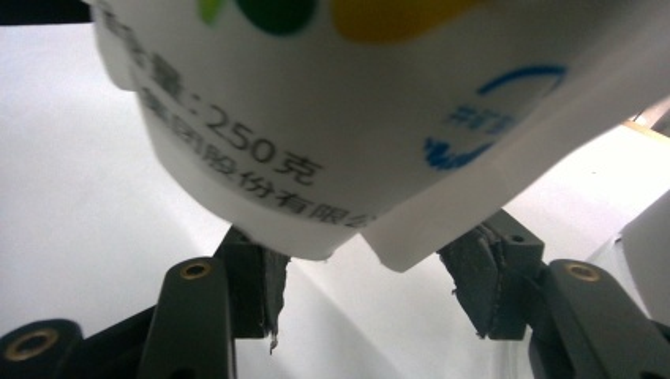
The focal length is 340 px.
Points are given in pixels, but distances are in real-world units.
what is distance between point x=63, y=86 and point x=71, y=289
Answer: about 14.8 cm
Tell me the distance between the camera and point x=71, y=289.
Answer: about 12.5 cm
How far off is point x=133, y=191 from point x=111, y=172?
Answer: about 1.8 cm
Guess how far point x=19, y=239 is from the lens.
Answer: about 13.5 cm
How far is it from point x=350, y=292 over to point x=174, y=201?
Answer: about 9.3 cm
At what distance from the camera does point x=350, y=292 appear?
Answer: about 14.7 cm
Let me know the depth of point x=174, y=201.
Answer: about 16.4 cm
